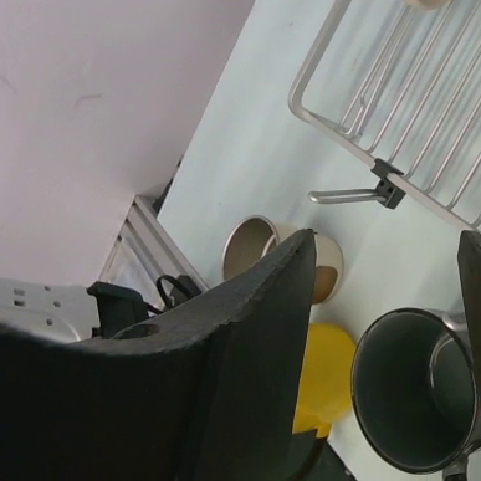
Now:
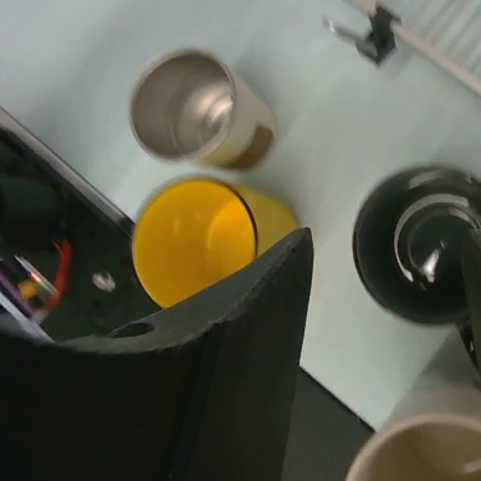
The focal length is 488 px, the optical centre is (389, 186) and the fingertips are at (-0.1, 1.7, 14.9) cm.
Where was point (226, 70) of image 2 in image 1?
[271, 224]
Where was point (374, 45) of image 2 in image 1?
[384, 194]
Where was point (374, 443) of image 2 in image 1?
out of view
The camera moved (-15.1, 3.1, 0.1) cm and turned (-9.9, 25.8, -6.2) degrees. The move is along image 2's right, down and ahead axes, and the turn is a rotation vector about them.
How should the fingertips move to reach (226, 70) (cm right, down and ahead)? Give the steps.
In image 1: (271, 224)
Lens distortion: small
Without the rotation = (271, 224) rotated by (9.9, -25.8, 6.2) degrees = (-13, 106)
Disparity in x = -13 - 226 = -239 px
Pixels from centre = -13 - 389 = -402 px
Depth = (focal length * move right - pixels from centre * move ahead) / disparity = (488 * (-15.1) - (-402) * 0.1) / (-239) = (-7368.8 - (-40.2)) / (-239) = -7328.6 / (-239) = 30.7 cm
Right of the camera = (x - centre x) * depth / focal length = (226 - 389) * 30.7 / 488 = -10.3 cm
Down from the camera = (y - centre y) * depth / focal length = (70 - 186) * 30.7 / 488 = -7.3 cm
From the fingertips = (right, down, depth) - fingertips = (-10.3, -7.3, 30.7) - (-0.1, 1.7, 14.9) = (-10.2, -9.0, 15.8) cm
Between the fingers? no
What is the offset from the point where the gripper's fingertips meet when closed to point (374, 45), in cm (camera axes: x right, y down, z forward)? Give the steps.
In image 1: (384, 194)
Lens distortion: small
Without the rotation = (384, 194) rotated by (9.9, -25.8, 6.2) degrees = (149, 90)
Disparity in x = 149 - 374 = -225 px
Pixels from centre = 149 - 389 = -240 px
Depth = (focal length * move right - pixels from centre * move ahead) / disparity = (488 * (-15.1) - (-240) * 0.1) / (-225) = (-7368.8 - (-24)) / (-225) = -7344.8 / (-225) = 32.6 cm
Right of the camera = (x - centre x) * depth / focal length = (374 - 389) * 32.6 / 488 = -1.0 cm
Down from the camera = (y - centre y) * depth / focal length = (45 - 186) * 32.6 / 488 = -9.4 cm
From the fingertips = (right, down, depth) - fingertips = (-1.0, -9.4, 32.6) - (-0.1, 1.7, 14.9) = (-0.9, -11.1, 17.7) cm
Between the fingers? no
